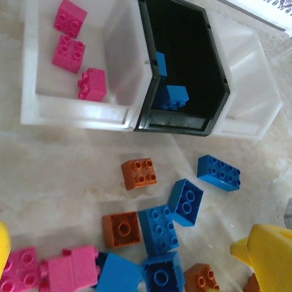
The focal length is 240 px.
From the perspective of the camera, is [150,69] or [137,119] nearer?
[150,69]

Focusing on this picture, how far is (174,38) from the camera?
1.254 ft

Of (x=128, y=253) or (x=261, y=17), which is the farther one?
(x=261, y=17)

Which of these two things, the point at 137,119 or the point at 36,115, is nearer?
the point at 36,115

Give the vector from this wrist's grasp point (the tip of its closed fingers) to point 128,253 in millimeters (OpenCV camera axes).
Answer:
(-12, 79, 159)

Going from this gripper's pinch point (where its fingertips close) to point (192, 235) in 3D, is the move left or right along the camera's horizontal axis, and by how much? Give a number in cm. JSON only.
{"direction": "right", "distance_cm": 6.4}

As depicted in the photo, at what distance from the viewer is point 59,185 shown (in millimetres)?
237

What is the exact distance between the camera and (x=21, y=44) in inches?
10.56

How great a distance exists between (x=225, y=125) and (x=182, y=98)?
0.084m

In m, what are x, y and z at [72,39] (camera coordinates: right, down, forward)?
(-0.089, -0.127, 0.280)

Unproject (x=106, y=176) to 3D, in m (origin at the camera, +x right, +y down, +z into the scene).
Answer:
(-0.045, 0.035, 0.269)

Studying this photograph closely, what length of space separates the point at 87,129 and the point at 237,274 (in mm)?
271

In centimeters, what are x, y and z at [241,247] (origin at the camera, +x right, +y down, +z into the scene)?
(11.1, 11.8, 28.6)

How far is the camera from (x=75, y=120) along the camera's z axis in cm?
23.7

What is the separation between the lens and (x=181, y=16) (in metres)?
0.350

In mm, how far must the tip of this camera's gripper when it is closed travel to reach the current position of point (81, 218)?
161

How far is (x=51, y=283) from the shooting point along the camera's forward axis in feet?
0.585

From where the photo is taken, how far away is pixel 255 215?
0.382 m

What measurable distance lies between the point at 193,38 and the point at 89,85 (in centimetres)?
18.8

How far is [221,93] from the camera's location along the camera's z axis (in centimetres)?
31.7

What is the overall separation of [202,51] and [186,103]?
75mm

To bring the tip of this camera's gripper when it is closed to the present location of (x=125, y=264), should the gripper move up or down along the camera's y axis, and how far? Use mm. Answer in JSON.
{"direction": "down", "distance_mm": 73}

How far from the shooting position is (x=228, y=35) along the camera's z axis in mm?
412

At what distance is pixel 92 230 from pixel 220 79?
242mm

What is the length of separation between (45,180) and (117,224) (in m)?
0.084

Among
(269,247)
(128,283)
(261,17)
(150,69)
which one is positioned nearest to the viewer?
(269,247)

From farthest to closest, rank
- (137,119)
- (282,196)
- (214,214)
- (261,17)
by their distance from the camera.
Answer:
(261,17) → (282,196) → (214,214) → (137,119)
